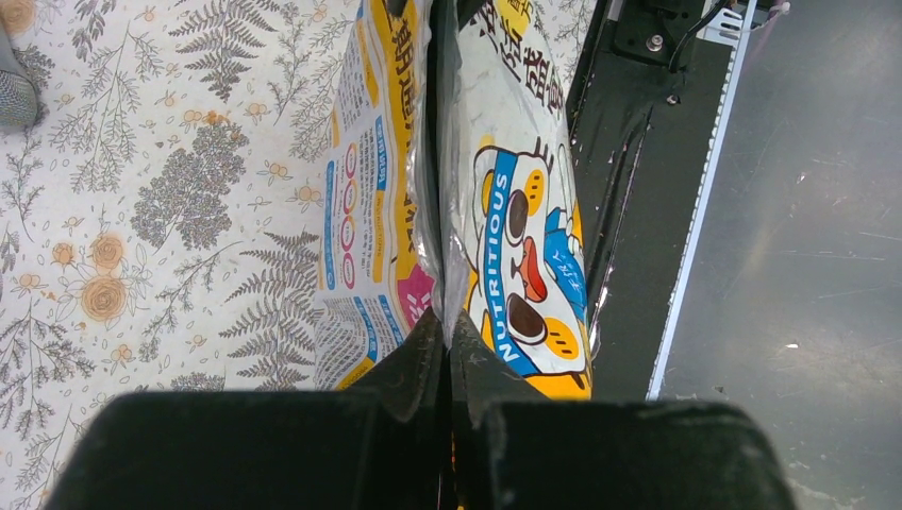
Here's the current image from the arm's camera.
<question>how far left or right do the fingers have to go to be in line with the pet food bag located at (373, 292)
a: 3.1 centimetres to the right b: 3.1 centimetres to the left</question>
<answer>b: 3.1 centimetres to the left</answer>
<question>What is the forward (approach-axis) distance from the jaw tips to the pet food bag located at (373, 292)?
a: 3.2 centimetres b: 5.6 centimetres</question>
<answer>a: 3.2 centimetres</answer>
